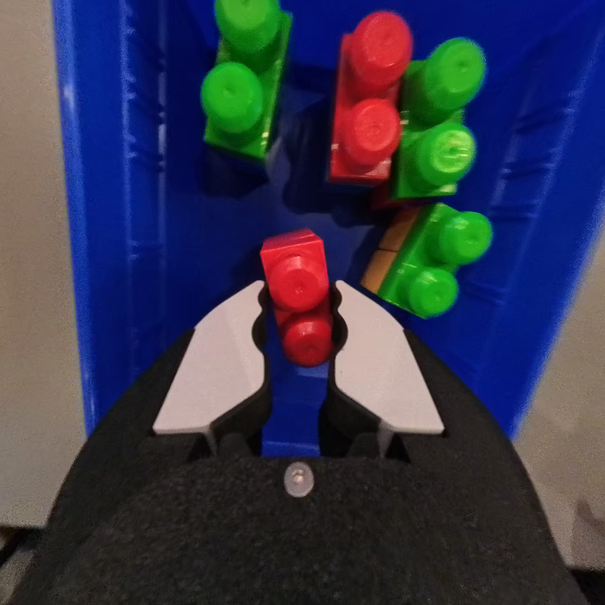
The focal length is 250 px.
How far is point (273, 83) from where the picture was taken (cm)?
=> Estimated at 12.5 centimetres.
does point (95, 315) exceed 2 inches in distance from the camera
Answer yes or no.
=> Yes.
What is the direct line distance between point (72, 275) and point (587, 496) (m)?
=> Somewhere around 0.559 metres.
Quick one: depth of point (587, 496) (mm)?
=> It's about 281 millimetres away.
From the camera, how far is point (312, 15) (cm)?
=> Approximately 13.8 centimetres.
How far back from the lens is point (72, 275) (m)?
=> Point (72, 275) sits about 0.204 metres away.
